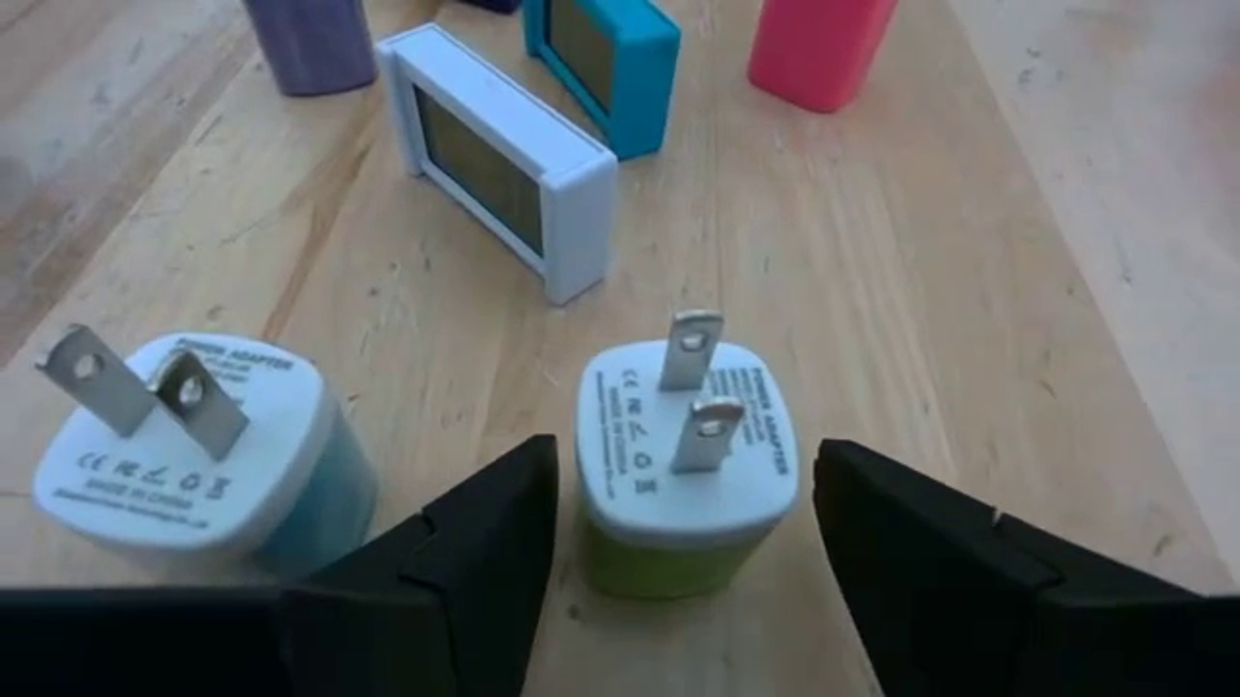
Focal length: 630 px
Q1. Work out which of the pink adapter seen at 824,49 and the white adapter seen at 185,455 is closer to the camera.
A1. white adapter

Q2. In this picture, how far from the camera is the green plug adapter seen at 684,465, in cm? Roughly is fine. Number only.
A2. 8

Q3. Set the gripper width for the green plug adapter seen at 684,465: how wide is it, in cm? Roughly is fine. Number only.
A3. 3

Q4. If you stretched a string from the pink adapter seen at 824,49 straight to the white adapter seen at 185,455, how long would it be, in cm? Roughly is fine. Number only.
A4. 18

